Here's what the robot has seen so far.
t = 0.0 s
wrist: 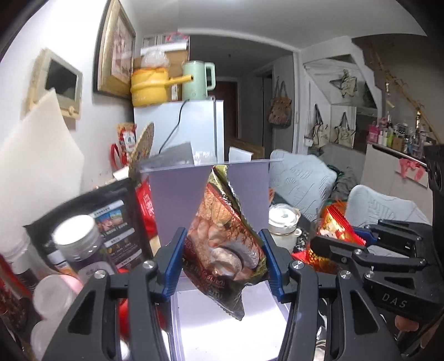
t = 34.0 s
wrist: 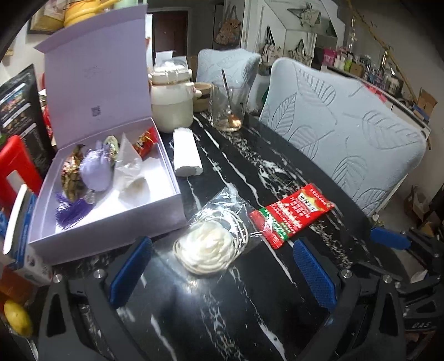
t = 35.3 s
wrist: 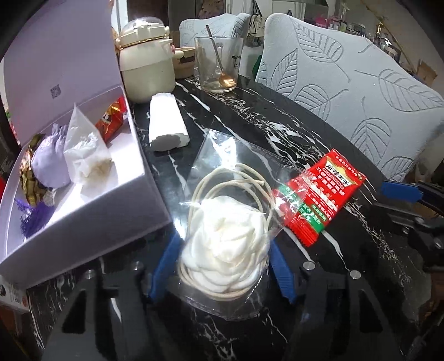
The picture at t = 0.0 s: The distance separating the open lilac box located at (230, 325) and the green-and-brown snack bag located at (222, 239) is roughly 0.306 m.
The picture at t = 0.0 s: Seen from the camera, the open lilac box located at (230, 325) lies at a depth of 0.258 m.
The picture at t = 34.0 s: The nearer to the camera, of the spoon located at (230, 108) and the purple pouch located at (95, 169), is the purple pouch.
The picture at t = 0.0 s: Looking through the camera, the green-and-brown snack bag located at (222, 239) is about 0.083 m away.
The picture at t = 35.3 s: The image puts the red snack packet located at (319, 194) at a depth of 0.137 m.
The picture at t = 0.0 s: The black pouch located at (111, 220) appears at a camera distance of 0.243 m.
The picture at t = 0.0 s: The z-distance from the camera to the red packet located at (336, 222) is 0.160 m.
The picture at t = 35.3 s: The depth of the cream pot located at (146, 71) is 0.203 m.
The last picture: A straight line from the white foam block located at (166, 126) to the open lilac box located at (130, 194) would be 0.114 m long.
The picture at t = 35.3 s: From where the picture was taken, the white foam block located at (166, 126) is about 0.177 m away.
